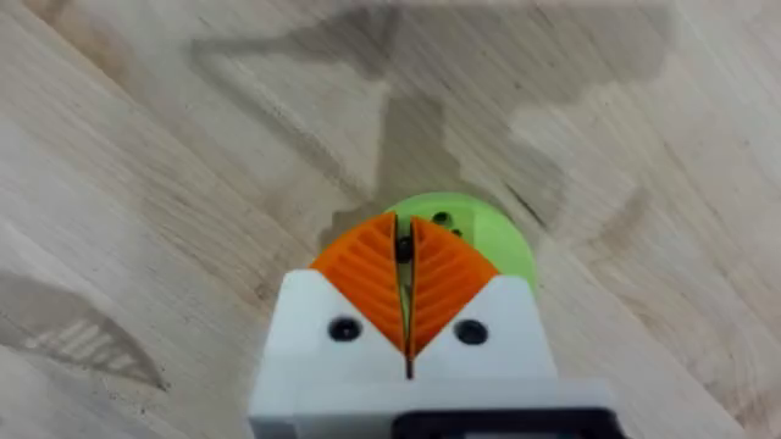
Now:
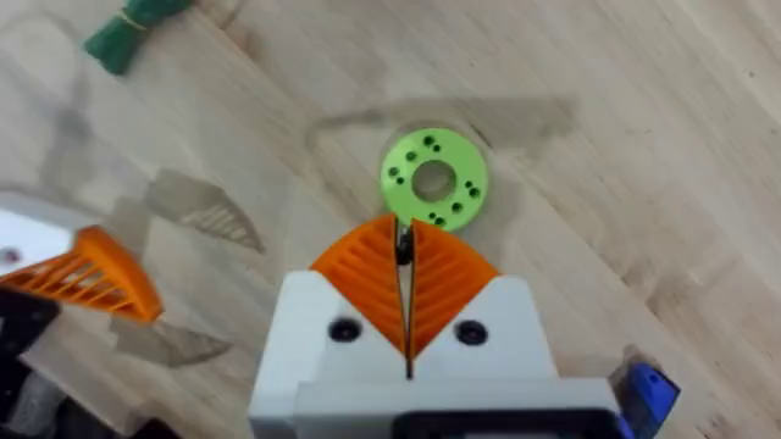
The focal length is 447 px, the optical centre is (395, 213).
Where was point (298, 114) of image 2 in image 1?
[202, 171]
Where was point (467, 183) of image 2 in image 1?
hidden
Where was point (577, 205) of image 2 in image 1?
[679, 312]
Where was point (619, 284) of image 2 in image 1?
[729, 422]
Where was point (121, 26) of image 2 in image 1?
out of view
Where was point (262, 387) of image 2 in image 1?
on the gripper
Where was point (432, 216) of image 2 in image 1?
hidden
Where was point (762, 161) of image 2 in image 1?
out of view
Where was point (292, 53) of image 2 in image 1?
[180, 62]
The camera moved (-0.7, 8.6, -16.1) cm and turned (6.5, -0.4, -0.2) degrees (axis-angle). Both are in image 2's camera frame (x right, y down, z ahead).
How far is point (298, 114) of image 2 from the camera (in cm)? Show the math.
In image 1: (202, 171)
Lens distortion: small
Corrected for the turn = (202, 171) rotated by (-6.5, 0.4, 0.2) degrees = (207, 221)
Parallax in y = 221 - 114 = 107 px
Pixels from centre = 221 - 213 = 8 px
Depth = (focal length × move down - pixels from centre × move ahead) / parallax = (447 × 8.6 - 8 × (-16.1)) / 107 = (3844.2 - (-128.8)) / 107 = 3973 / 107 = 37.1 cm
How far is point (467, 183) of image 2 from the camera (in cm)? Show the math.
In image 1: hidden, so can't triangulate
Depth ≈ 37.0 cm
